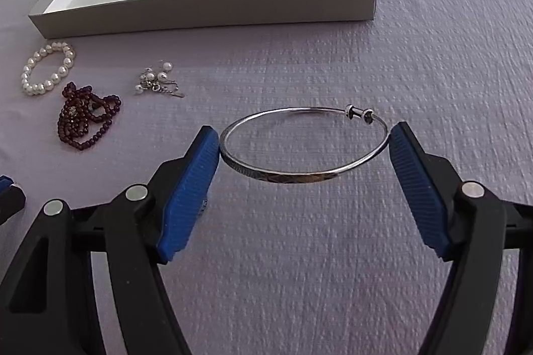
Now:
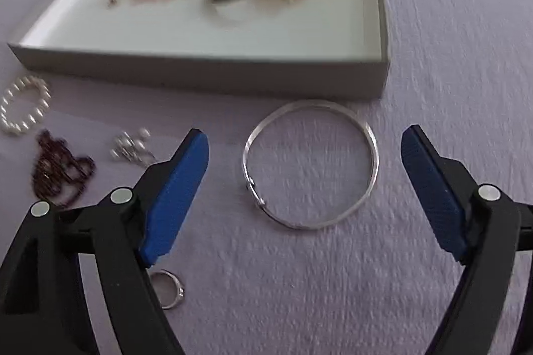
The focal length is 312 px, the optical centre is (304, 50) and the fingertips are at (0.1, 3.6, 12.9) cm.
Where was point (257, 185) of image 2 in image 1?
[270, 94]
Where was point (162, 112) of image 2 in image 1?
[182, 48]
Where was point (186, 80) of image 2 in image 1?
[202, 16]
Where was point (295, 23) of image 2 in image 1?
out of view
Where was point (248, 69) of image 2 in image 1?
out of view
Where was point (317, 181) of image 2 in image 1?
[323, 86]
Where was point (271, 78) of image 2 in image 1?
[277, 2]
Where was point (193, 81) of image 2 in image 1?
[209, 16]
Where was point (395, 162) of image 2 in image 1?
[390, 68]
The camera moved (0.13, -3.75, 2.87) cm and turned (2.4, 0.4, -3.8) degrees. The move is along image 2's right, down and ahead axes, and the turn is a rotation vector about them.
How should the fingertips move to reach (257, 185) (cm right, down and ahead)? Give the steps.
Match in image 1: (270, 94)
Lens distortion: too large to triangulate
Estimated depth: about 14.5 cm
Right of the camera: about -2.4 cm
Down from the camera: about 6.8 cm
Offset = (right, down, depth) - fingertips = (-2.4, 6.8, 14.5) - (0.1, 3.6, 12.9) = (-2.5, 3.2, 1.6) cm
Would the fingertips close on that exact spot? no
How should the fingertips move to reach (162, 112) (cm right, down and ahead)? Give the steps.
Match in image 1: (182, 48)
Lens distortion: too large to triangulate
Estimated depth: about 17.8 cm
Right of the camera: about -8.9 cm
Down from the camera: about 3.9 cm
Offset = (right, down, depth) - fingertips = (-8.9, 3.9, 17.8) - (0.1, 3.6, 12.9) = (-9.0, 0.3, 4.9) cm
Would the fingertips close on that exact spot? no
